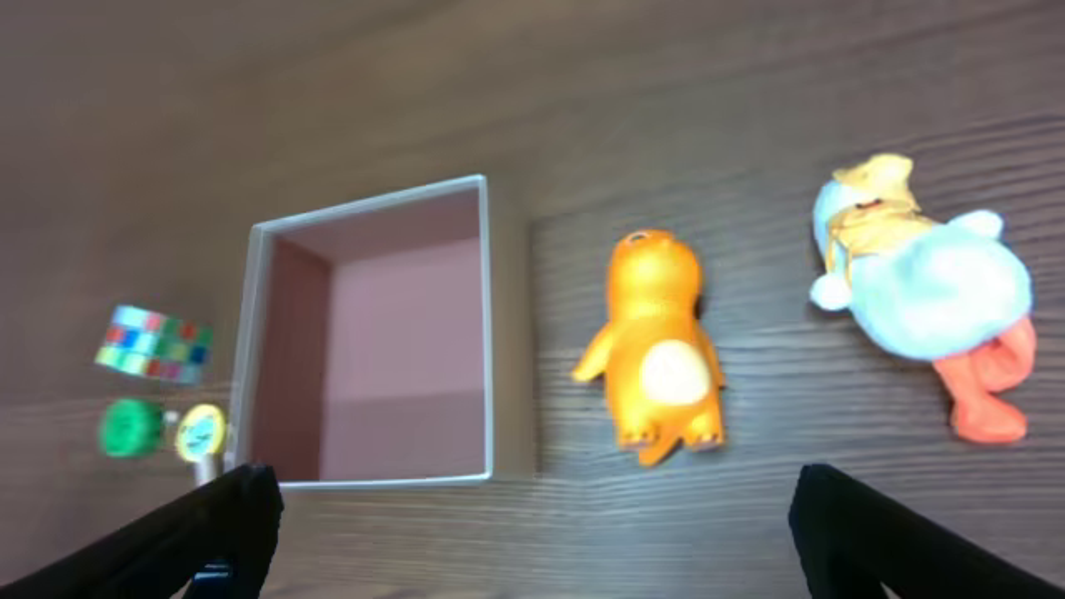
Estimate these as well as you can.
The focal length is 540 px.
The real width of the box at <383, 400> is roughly twenty-one centimetres.
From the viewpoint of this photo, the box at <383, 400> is forty-four centimetres away.
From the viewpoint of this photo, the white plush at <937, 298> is twenty-seven centimetres away.
